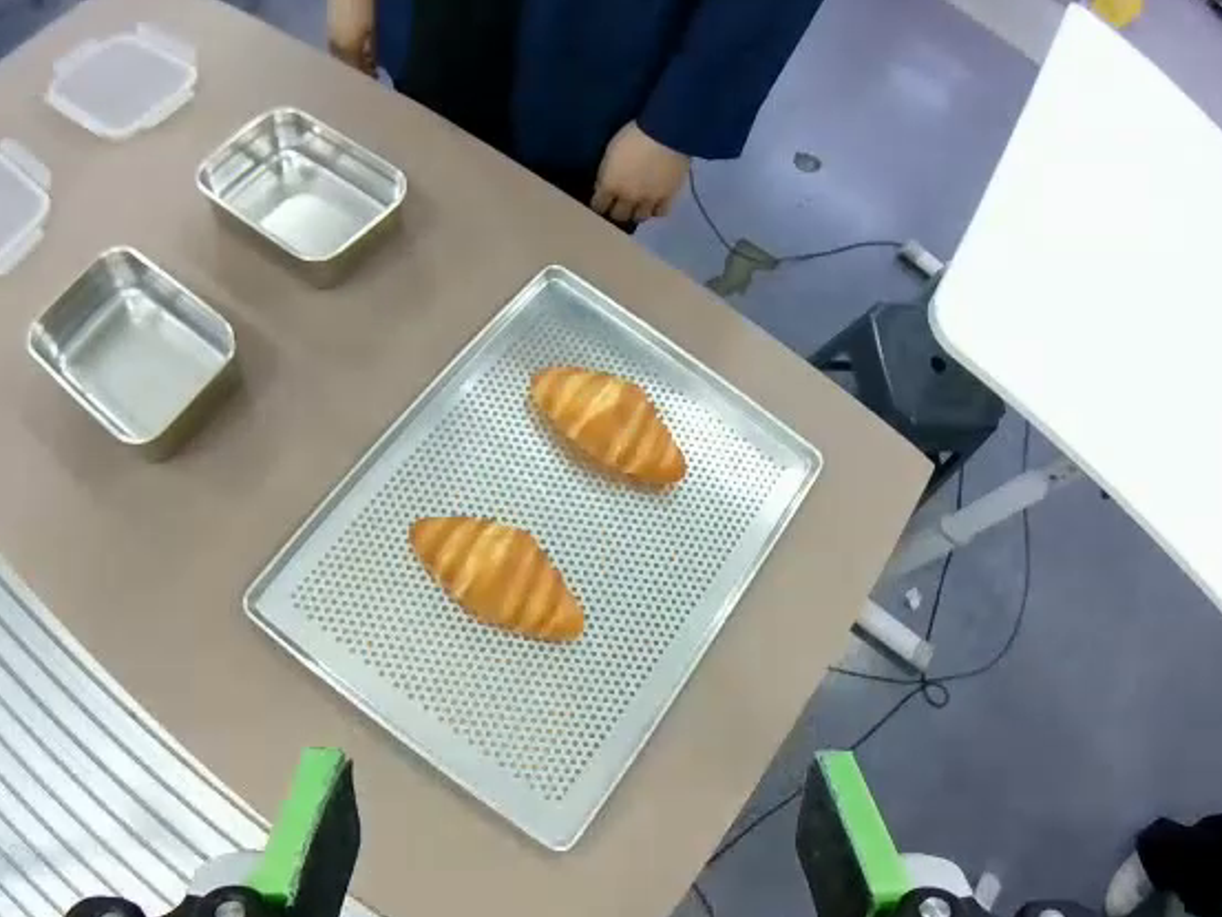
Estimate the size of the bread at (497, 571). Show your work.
Physical span ≈ 12.8 cm
Edge pixels: (443, 517), (565, 639)
Apparent span = √((565 − 443)² + (639 − 517)²) = 173 px
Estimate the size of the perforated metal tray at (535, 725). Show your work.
Physical span ≈ 30.9 cm
Edge pixels: (387, 431), (698, 661)
Apparent span = √((698 − 387)² + (661 − 431)²) = 387 px
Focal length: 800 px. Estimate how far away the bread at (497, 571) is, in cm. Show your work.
Distance = focal length × physical span ÷ apparent span = 800 × 12.8 ÷ 173 = 59.2 cm
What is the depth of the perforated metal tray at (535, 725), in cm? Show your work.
Distance = focal length × physical span ÷ apparent span = 800 × 30.9 ÷ 387 = 63.9 cm
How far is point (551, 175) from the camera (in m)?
0.861
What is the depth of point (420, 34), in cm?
72.3
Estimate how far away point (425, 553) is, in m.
0.585
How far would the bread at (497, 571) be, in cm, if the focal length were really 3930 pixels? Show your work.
Distance = focal length × physical span ÷ apparent span = 3930 × 12.8 ÷ 173 = 290.8 cm
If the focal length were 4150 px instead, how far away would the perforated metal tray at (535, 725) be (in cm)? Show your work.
Distance = focal length × physical span ÷ apparent span = 4150 × 30.9 ÷ 387 = 331.4 cm
